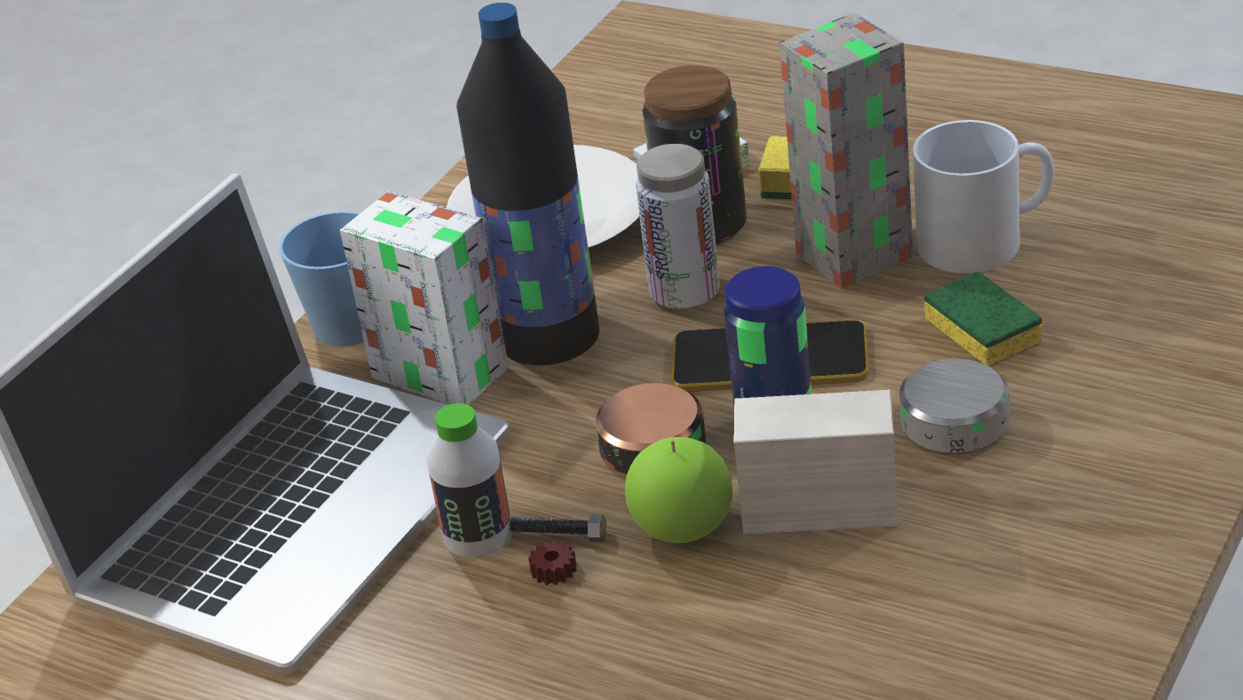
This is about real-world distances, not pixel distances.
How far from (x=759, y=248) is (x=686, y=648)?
508mm

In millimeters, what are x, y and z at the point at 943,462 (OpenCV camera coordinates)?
(248, 87, 1806)

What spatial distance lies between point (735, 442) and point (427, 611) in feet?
0.85

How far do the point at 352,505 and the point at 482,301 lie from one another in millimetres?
206

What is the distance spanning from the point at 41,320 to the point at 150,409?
4.839ft

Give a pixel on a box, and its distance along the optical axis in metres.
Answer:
(848,148), 1.933 metres

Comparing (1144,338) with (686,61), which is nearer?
(1144,338)

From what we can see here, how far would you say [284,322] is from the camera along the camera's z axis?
1.95 m

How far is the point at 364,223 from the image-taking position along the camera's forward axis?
189.0cm

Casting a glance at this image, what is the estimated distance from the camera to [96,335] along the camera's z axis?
176.8 centimetres

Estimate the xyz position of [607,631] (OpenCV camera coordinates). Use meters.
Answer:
(-0.010, 0.204, 1.695)

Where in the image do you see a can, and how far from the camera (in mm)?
[645, 421], 1831 mm

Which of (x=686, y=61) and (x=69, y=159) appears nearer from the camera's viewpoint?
(x=686, y=61)

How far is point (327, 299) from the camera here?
1981 millimetres

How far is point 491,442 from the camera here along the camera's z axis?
5.732 feet

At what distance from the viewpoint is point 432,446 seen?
174.4 cm

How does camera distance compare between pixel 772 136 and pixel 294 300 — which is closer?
pixel 772 136

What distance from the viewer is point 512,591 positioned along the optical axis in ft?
5.71

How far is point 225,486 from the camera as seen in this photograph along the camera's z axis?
73.20 inches
